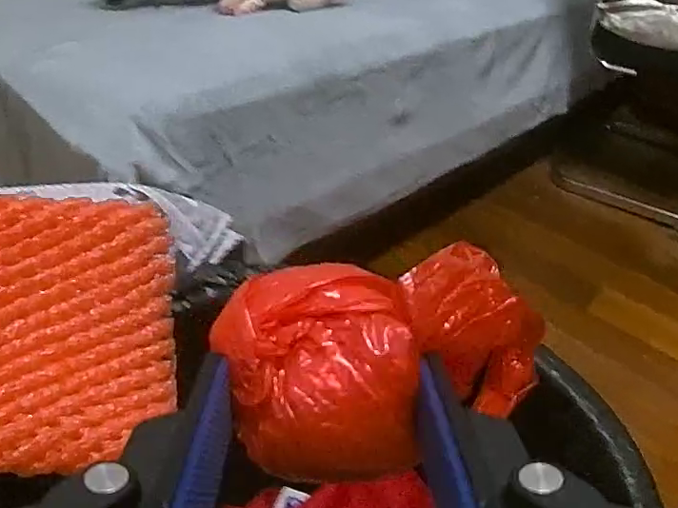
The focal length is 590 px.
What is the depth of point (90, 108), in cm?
80.8
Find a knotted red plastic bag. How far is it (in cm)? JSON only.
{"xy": [318, 344], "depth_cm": 11.6}
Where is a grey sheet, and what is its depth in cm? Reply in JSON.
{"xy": [297, 121], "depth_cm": 92.1}
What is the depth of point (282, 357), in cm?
11.6
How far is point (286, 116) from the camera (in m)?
0.90
